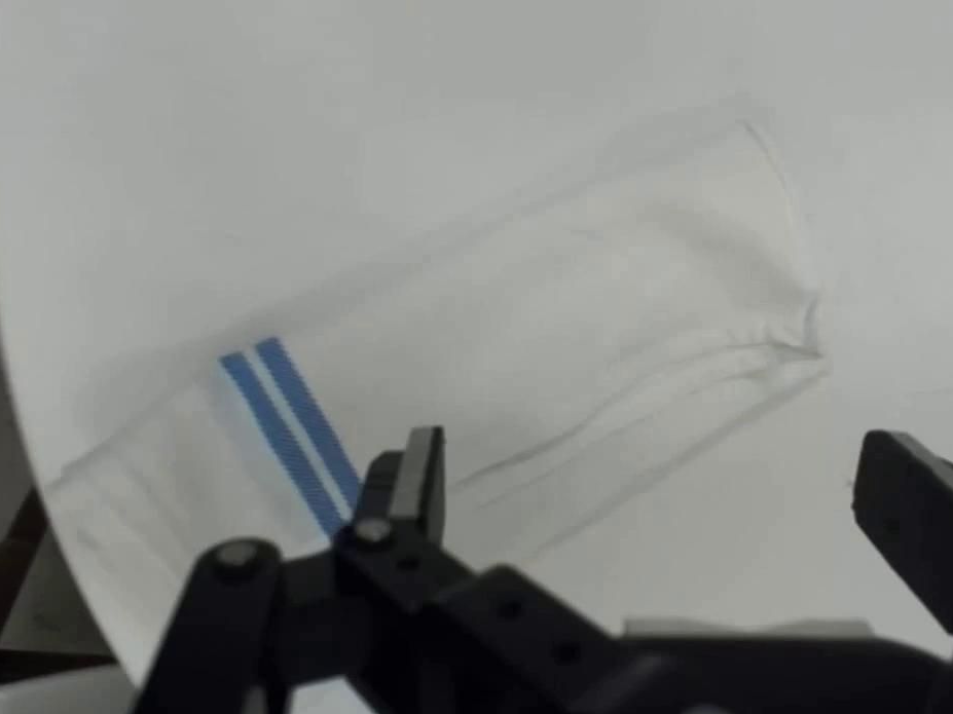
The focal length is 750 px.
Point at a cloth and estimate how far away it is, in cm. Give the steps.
Pixel: (589, 335)
Edge pixels: (82, 589), (801, 238)
Size in the image = sqrt((801 - 82)^2 + (589 - 238)^2) = 800 px
Real size: about 36.6 cm
Distance from the camera = focal length * real size / size in the image = 750 * 36.6 / 800 = 34.3 cm
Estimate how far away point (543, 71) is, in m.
0.321
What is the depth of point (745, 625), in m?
0.434
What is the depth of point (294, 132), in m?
0.296
